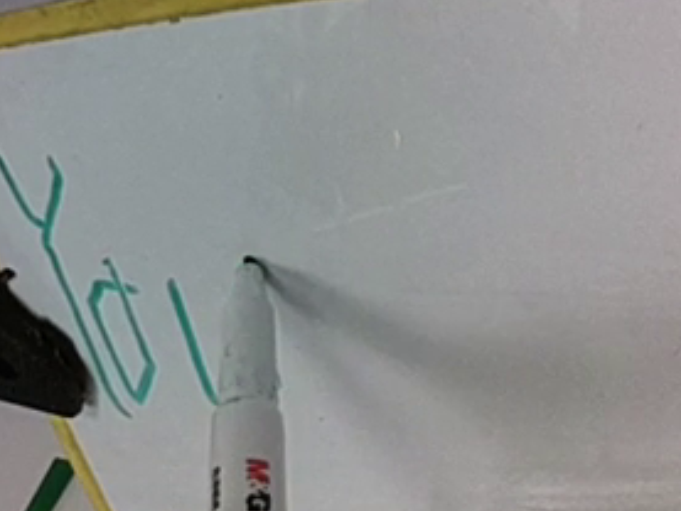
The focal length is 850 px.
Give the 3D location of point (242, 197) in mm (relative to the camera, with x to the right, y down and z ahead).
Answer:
(-16, -9, 136)

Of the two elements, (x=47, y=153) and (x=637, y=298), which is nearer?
(x=637, y=298)

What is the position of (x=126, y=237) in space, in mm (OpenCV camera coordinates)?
(-40, -3, 155)

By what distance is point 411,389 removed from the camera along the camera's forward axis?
0.464 feet

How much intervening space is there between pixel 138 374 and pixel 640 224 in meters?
0.111

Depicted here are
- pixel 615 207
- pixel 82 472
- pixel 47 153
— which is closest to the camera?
pixel 615 207

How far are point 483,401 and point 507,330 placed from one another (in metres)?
0.016

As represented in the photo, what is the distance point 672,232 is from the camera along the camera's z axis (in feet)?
0.347

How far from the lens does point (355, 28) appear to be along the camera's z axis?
0.363 ft

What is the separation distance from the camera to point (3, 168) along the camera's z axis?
6.37 inches

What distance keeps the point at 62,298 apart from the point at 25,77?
0.051 metres

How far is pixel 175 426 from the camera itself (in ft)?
0.590

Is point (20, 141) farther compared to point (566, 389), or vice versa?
point (20, 141)

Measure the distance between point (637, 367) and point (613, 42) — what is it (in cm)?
4.9

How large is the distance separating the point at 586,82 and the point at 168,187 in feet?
0.243

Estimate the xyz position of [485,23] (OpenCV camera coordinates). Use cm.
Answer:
(1.8, -2.8, 10.2)

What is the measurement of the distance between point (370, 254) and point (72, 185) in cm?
6.2

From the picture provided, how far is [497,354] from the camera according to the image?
0.129m

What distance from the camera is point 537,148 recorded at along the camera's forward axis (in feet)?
0.354

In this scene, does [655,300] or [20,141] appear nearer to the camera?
[655,300]

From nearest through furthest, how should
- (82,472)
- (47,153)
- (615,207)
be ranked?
(615,207) < (47,153) < (82,472)

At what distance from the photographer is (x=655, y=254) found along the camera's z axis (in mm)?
108

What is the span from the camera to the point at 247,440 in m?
0.112
